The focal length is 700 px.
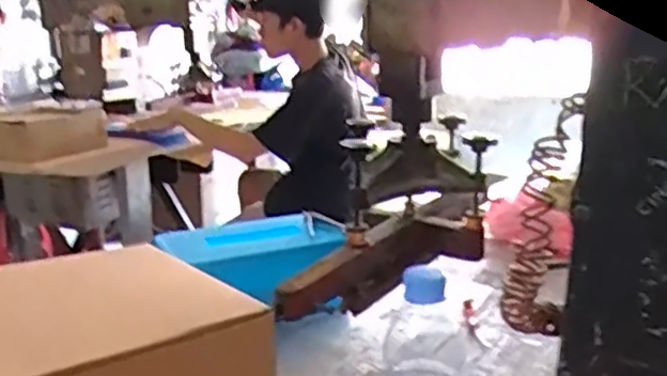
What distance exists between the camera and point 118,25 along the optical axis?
90.55 inches

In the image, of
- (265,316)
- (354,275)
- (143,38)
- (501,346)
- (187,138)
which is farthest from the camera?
(143,38)

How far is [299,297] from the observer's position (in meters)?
0.620

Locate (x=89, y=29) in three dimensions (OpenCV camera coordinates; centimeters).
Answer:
(-77.4, -50.3, 222.2)

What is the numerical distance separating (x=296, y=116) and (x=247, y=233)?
48.64 inches

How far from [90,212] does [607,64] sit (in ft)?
7.765

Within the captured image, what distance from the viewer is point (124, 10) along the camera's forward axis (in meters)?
2.300

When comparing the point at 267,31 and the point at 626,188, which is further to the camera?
the point at 267,31

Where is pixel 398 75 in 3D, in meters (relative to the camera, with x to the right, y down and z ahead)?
(0.069, -0.120, 0.745)

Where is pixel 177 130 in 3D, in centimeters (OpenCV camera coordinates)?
(-46.5, -17.1, 209.8)

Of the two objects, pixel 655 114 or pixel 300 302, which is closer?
pixel 655 114

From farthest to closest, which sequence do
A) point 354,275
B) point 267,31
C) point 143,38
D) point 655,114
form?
point 143,38
point 267,31
point 354,275
point 655,114

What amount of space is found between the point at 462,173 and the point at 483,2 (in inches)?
7.48

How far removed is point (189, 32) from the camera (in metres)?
2.346

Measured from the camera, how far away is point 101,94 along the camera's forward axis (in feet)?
7.804

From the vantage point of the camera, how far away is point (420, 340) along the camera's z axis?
754mm

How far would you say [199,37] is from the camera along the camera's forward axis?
249.3 cm

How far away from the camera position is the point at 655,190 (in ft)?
1.263

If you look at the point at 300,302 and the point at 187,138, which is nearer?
the point at 300,302

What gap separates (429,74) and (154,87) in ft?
6.247

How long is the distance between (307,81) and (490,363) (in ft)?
4.643

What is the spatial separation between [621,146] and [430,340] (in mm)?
421

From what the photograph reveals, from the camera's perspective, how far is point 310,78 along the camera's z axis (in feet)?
6.636
